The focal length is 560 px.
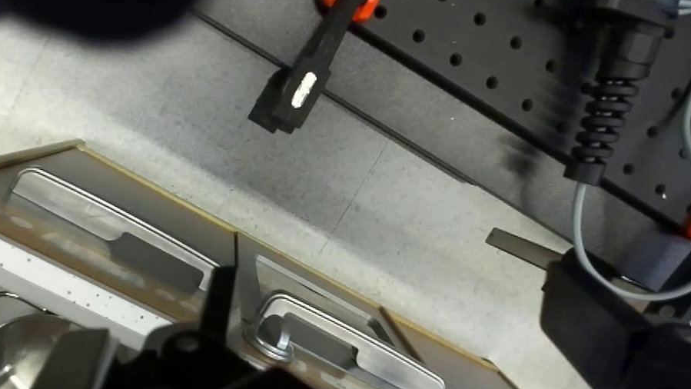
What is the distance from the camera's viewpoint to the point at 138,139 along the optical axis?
102.6 centimetres

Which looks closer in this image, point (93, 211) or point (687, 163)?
point (687, 163)

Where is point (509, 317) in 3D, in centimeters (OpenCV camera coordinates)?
(34.8, 26.4, 122.6)

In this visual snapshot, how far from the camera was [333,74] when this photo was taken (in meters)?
0.337

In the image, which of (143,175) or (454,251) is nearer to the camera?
(143,175)

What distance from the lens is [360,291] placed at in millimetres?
1156

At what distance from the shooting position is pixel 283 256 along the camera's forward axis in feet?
3.381

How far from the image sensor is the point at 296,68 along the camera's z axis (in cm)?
29.1

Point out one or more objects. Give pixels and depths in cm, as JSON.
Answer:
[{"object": "floor strip", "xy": [327, 204], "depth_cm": 111.9}, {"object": "clamp", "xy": [327, 42], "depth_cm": 29.4}]

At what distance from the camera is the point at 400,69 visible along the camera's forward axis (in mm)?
341

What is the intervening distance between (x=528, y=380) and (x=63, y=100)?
1.108 m

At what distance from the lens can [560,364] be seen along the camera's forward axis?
1267 millimetres

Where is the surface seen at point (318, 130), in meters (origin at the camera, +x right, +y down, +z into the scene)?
(-0.053, -0.124, 1.093)

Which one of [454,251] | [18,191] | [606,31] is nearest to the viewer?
[606,31]

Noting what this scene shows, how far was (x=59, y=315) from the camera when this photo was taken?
0.455m

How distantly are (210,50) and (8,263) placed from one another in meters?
0.667

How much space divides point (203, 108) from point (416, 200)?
17.94 inches

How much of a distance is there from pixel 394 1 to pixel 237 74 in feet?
2.501
